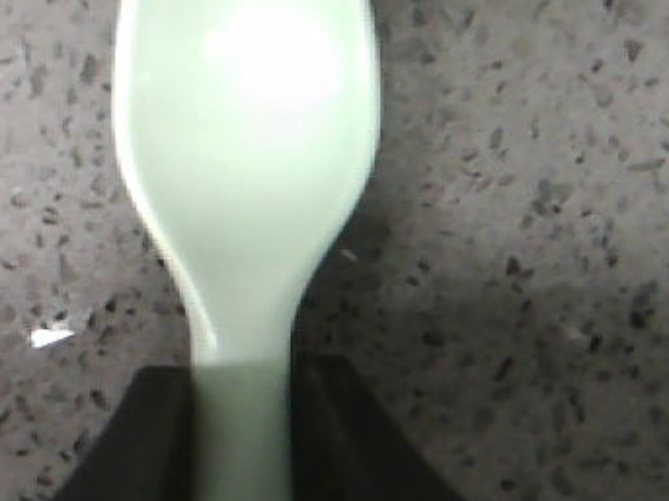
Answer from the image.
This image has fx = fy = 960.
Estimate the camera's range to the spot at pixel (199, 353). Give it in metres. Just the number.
0.12
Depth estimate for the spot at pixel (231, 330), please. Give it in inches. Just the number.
5
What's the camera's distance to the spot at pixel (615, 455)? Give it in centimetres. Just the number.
13
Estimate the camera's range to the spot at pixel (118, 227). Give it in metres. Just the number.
0.13
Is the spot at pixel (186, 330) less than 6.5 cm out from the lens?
no
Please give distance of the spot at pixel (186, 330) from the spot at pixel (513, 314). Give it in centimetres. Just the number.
4
